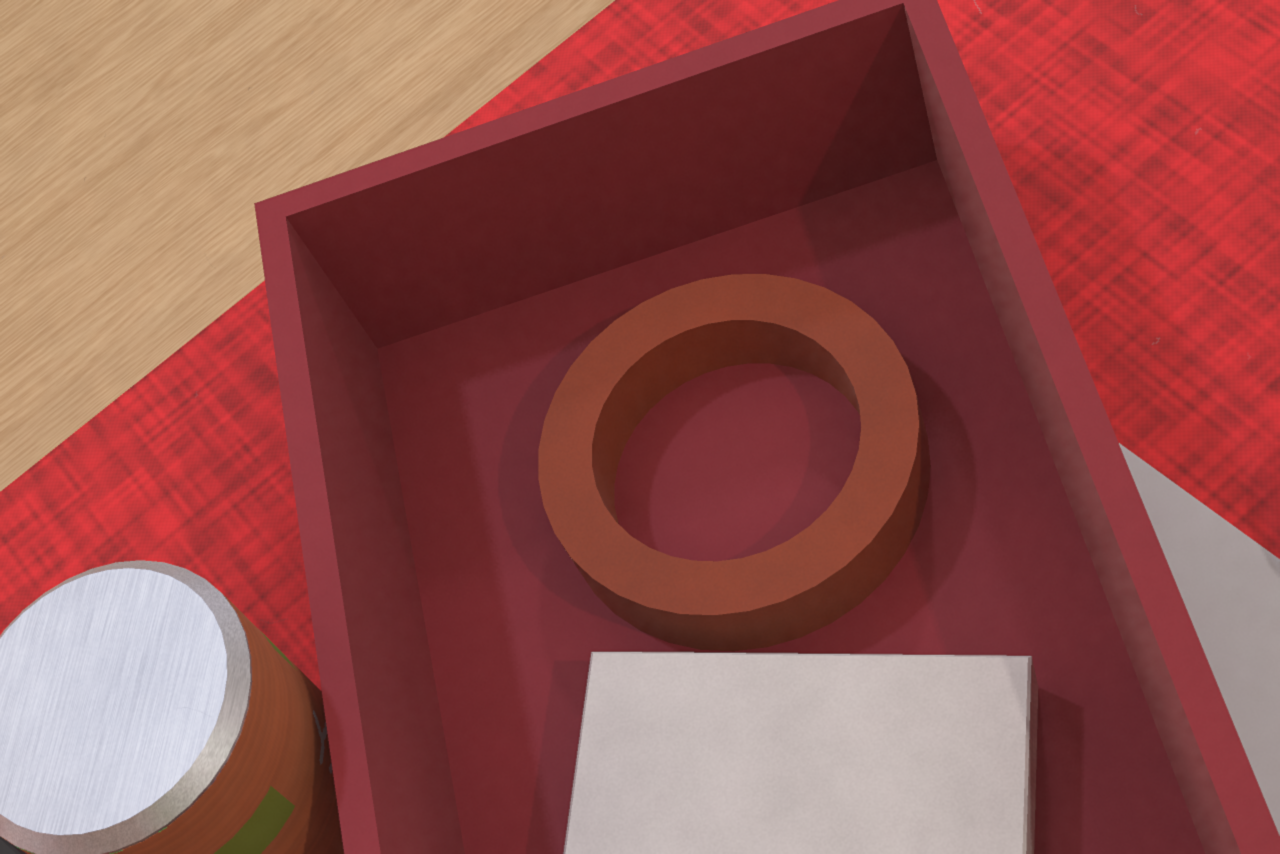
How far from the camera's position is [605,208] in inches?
23.54

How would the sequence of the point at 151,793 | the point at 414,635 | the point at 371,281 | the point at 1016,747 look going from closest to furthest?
the point at 151,793, the point at 1016,747, the point at 414,635, the point at 371,281

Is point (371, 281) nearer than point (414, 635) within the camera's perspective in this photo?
No

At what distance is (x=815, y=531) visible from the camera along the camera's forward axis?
1.749 ft

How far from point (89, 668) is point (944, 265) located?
10.66 inches

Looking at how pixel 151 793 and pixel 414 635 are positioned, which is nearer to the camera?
pixel 151 793

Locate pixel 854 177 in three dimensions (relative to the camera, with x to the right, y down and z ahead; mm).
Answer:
(65, -76, 611)

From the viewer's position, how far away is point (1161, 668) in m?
0.453

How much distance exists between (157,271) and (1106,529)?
4.018 feet

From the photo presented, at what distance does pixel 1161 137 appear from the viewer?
0.601 meters

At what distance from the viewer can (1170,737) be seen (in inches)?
18.99

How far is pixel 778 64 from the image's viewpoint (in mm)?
562

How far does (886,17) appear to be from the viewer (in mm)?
555

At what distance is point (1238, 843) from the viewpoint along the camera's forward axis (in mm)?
418

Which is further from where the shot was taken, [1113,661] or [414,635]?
[414,635]

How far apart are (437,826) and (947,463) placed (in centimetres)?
17.1

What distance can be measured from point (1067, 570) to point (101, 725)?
0.820 feet

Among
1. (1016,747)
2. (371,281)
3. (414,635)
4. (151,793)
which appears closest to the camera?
(151,793)

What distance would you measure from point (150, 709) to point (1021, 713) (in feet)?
0.687

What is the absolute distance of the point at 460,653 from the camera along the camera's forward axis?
1.870 ft

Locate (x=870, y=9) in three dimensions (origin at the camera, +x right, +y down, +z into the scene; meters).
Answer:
(0.063, -0.115, 0.554)

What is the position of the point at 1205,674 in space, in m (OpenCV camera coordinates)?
(0.123, 0.054, 0.437)

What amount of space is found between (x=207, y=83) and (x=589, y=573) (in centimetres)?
122.6
